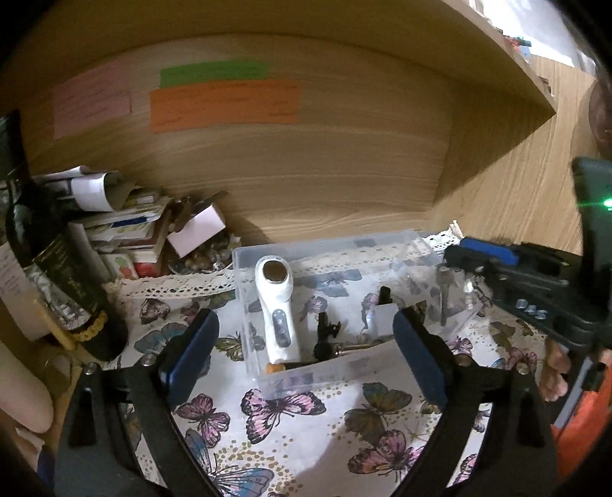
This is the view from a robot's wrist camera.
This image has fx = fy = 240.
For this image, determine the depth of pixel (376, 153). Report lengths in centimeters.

36.3 cm

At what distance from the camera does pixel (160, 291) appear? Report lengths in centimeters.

24.6 cm

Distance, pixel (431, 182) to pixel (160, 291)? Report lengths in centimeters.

51.6 cm

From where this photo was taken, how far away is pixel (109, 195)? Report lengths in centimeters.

20.8 cm

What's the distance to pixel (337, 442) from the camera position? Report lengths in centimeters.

15.8 cm

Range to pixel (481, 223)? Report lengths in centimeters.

34.6 cm

